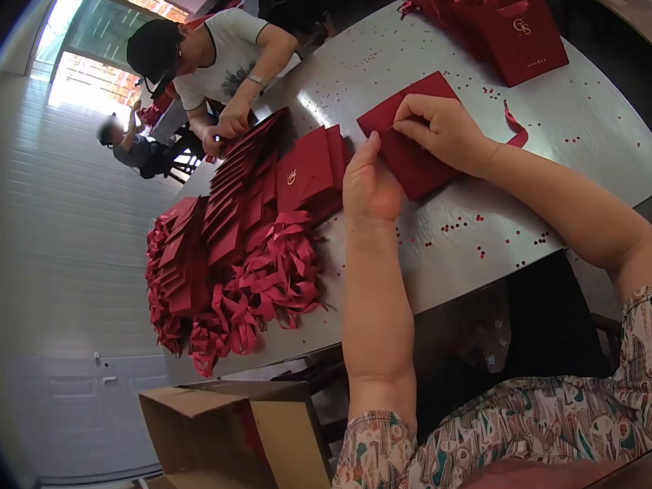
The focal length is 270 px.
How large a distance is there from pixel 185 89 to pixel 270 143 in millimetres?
527

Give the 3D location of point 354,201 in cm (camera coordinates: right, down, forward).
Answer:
(3.3, -5.0, 31.4)

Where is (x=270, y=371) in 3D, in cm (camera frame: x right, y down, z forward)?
(-34.9, 73.7, 147.2)

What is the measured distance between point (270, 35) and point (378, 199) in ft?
1.991

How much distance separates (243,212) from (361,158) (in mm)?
315

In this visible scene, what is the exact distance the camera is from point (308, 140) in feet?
1.594

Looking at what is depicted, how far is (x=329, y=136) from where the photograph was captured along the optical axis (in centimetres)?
45.8

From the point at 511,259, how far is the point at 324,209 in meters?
0.305

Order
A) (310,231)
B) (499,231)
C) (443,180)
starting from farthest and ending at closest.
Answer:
(310,231) > (443,180) > (499,231)

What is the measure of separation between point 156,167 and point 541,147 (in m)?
2.293

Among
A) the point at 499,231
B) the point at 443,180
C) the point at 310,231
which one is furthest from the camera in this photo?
the point at 310,231

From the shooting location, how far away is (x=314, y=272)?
448mm

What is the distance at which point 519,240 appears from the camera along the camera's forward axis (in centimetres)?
27.7

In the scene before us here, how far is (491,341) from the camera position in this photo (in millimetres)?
882

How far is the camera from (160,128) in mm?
1438

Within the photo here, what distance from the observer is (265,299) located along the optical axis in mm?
482

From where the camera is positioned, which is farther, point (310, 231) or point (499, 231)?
point (310, 231)

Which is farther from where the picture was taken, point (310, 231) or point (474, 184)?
point (310, 231)

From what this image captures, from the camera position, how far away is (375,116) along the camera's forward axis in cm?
31.1

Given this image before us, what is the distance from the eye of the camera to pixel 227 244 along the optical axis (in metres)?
0.527

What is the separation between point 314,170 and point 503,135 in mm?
303

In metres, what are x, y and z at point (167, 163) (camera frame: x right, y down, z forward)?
(-1.319, -0.669, 1.899)
